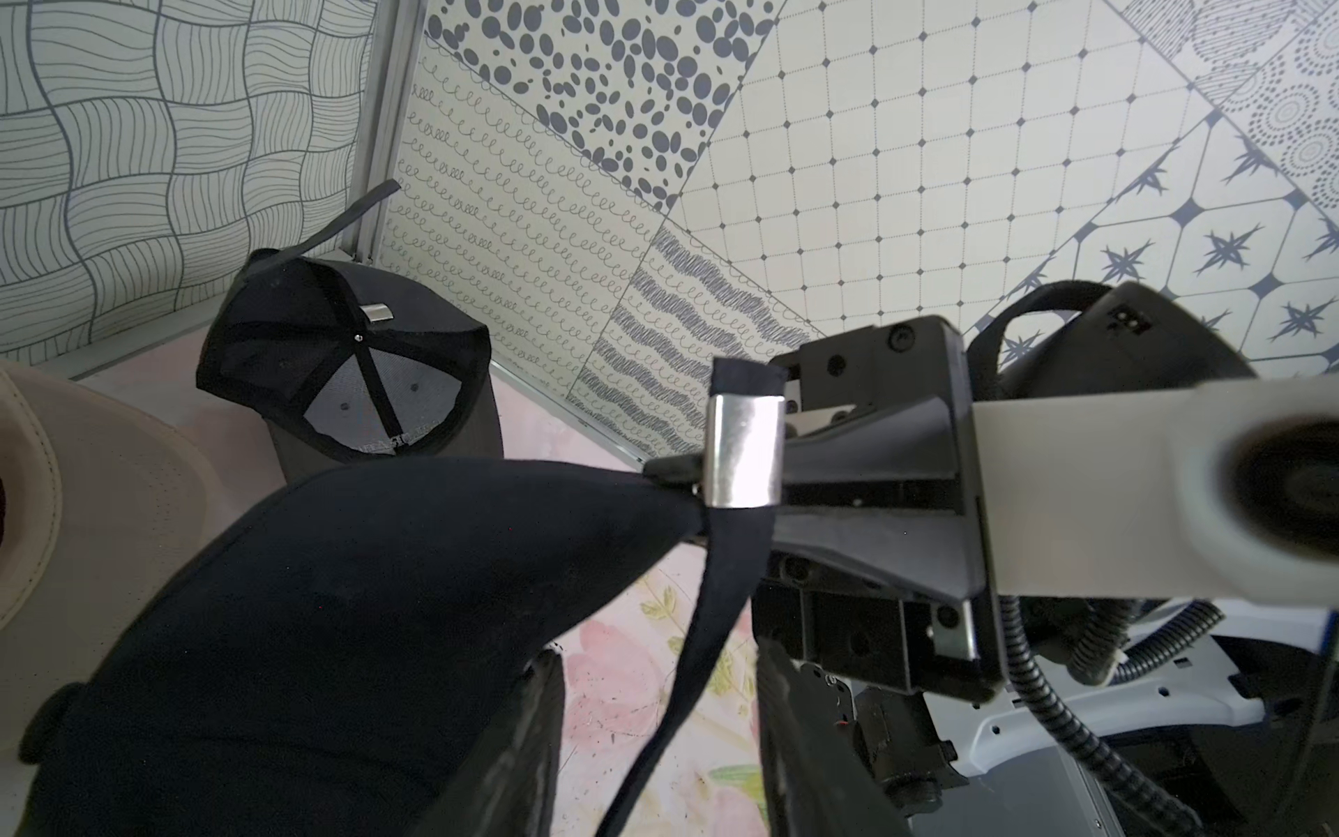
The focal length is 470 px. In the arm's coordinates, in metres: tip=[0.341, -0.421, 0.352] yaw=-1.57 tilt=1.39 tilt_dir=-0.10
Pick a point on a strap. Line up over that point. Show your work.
Strap: at (731, 569)
Where the gripper would land: (660, 673)
Error right in the image ≈ 0.002 m
Error up in the image ≈ 0.009 m
Image right, in the arm's axes = (cos(yaw), sin(yaw)) = (cos(-1.57), sin(-1.57)) = (0.001, -1.000)
Image up, in the arm's axes = (-sin(yaw), cos(yaw)) = (1.000, 0.001)
Move = error right * image right + error up * image up = 0.002 * (0.001, -1.000) + 0.009 * (1.000, 0.001) = (0.009, -0.002) m
New position = tip + move = (0.341, -0.421) + (0.009, -0.002) = (0.350, -0.423) m
Length of the move = sqrt(0.009^2 + (-0.002)^2) = 0.009 m
Lined up before the move (within 0.02 m)? 0.009 < 0.02, so yes
